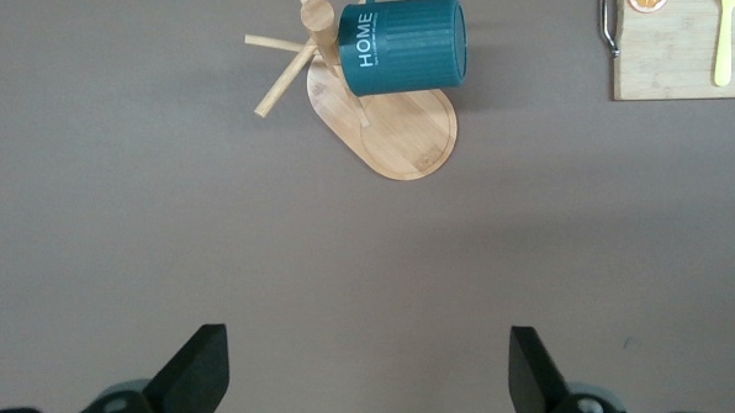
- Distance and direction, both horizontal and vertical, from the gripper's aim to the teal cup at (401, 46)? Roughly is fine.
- The move is 1 cm right and 15 cm up.
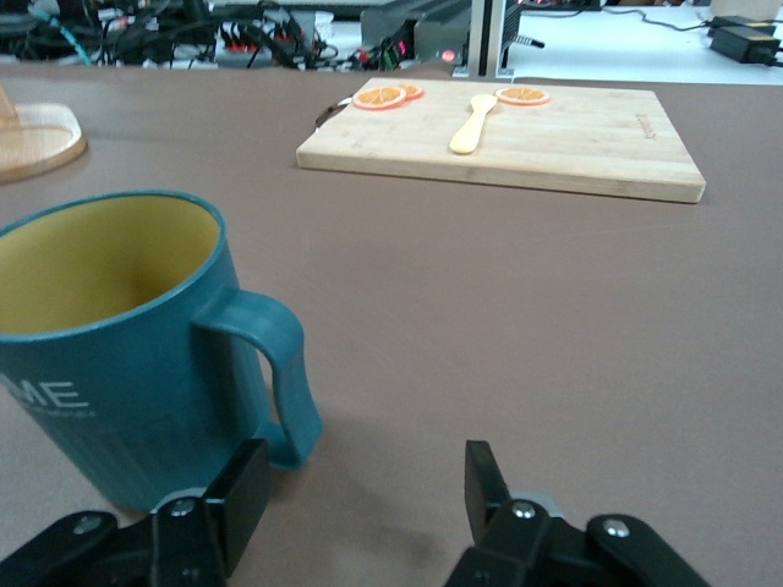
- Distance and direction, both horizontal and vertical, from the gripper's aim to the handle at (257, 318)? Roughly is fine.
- The move is 3 cm left and 6 cm up.
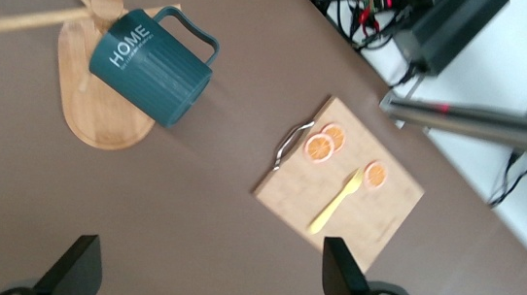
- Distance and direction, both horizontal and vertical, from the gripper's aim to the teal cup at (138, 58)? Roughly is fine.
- The move is 8 cm left and 10 cm up.
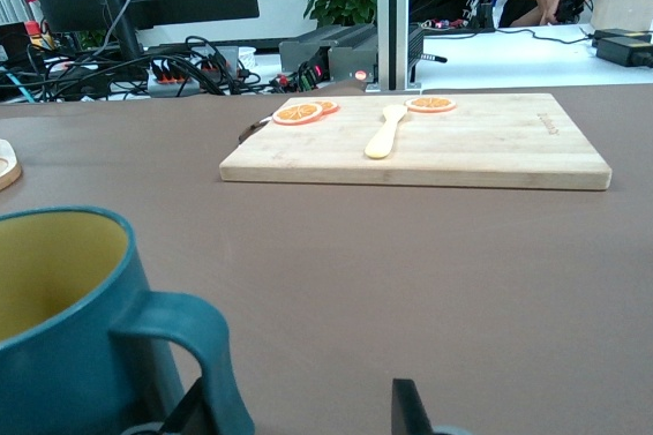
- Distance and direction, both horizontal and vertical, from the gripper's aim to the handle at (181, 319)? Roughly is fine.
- The move is 3 cm left and 4 cm up.
